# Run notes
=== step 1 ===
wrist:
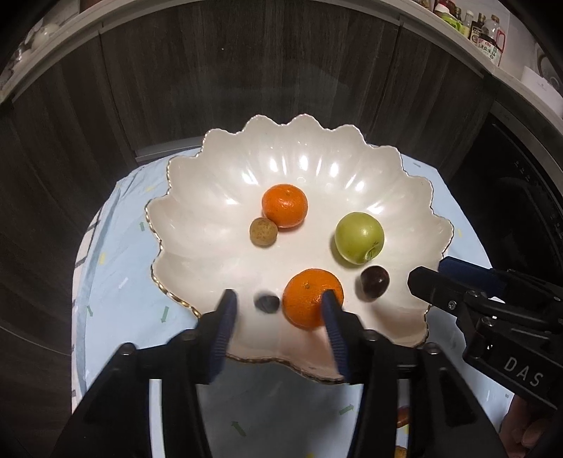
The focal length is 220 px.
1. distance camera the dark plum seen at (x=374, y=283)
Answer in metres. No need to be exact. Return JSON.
{"estimate_m": 0.16}
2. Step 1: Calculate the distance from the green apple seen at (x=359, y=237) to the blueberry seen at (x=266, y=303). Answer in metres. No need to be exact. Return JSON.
{"estimate_m": 0.10}
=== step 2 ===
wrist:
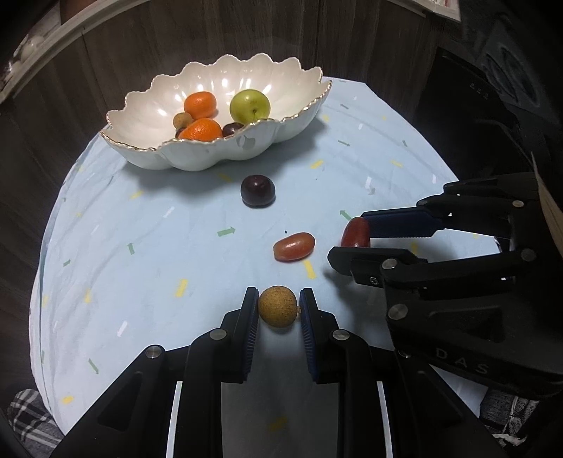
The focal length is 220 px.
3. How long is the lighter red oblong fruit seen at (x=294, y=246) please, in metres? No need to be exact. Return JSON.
{"estimate_m": 0.03}
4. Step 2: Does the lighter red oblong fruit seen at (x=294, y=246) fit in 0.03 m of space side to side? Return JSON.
{"estimate": true}
